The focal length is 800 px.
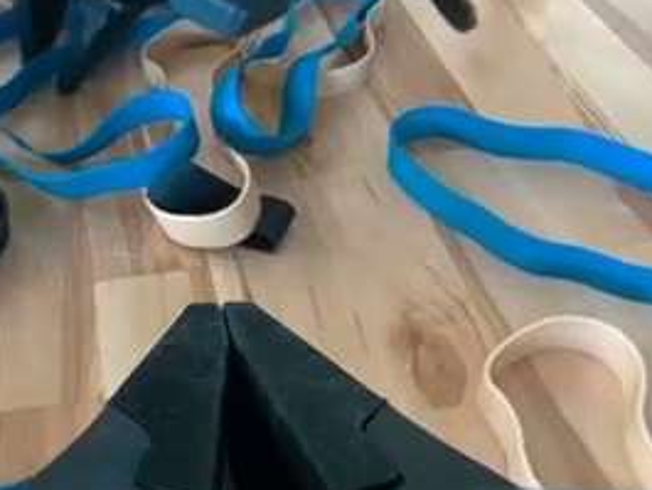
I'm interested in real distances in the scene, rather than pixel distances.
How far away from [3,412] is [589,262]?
20.5cm

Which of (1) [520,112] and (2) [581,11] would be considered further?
(2) [581,11]

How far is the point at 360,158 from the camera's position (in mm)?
344

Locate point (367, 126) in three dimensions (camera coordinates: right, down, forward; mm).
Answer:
(17, -52, 359)

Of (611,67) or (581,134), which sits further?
(611,67)

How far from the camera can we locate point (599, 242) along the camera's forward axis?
0.321 m

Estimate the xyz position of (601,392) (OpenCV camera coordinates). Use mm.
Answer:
(84, 46, 276)

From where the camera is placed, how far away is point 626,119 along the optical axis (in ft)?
1.220

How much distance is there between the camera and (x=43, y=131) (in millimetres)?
345

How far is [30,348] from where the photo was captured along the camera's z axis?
0.266m

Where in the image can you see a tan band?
(569, 400)

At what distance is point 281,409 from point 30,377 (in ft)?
0.681

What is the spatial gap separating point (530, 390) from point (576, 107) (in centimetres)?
15.4

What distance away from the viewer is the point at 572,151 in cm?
34.6

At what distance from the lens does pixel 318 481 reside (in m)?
0.066

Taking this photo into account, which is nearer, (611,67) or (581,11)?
(611,67)

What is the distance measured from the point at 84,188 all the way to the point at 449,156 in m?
0.152

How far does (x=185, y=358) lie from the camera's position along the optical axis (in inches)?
3.36
